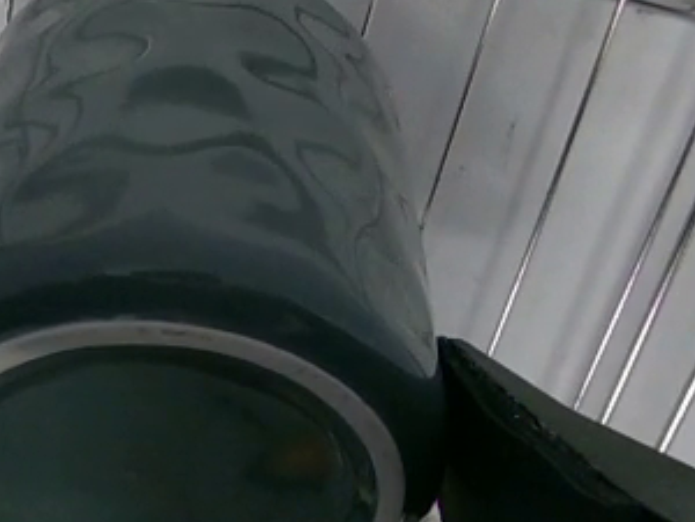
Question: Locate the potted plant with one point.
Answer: I can't answer that: there isn't a potted plant in the photo.

Question: If I'm looking through this camera, how far away is point 70,156?
Answer: 0.116 meters

Question: I need to know if point 237,346 is closer than 0.06 meters to the camera. Answer yes or no.
Answer: No

Question: Please determine how far apart the black mug located at 161,196 and point 536,281 are.
Answer: 0.200 meters

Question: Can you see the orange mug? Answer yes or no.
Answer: No

